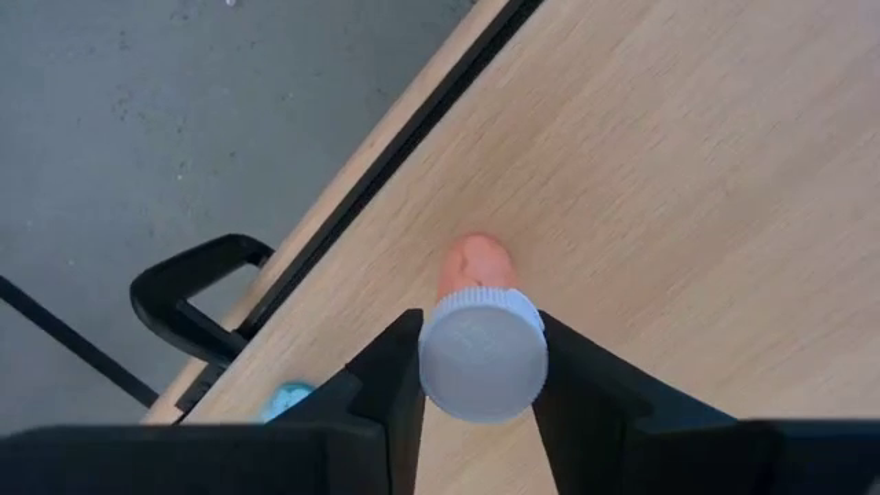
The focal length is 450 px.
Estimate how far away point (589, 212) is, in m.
0.137
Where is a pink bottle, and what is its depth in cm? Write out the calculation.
Pixel: (480, 345)
Endpoints: (424, 328), (542, 328)
Size in pixels = 542 - 424 = 118 px
Real size ≈ 2.2 cm
Distance from the camera = focal length · real size / size in pixels = 450 · 2.2 / 118 = 8.4 cm
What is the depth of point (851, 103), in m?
0.122
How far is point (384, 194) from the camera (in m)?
0.140
